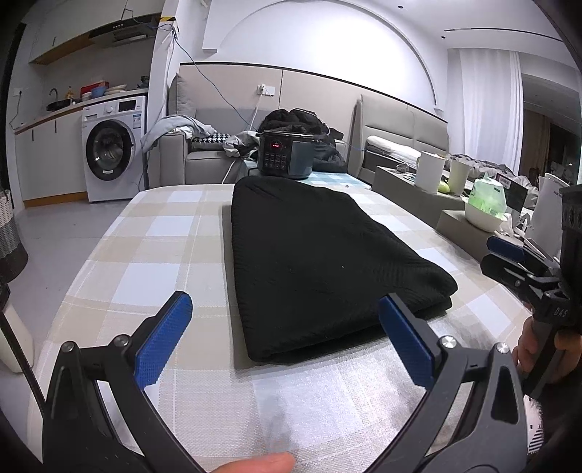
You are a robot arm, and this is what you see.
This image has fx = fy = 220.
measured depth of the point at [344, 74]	93 inches.
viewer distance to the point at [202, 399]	6 inches.
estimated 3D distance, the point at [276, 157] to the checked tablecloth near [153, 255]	36 inches.
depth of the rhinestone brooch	No rhinestone brooch visible.
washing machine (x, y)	[113, 146]
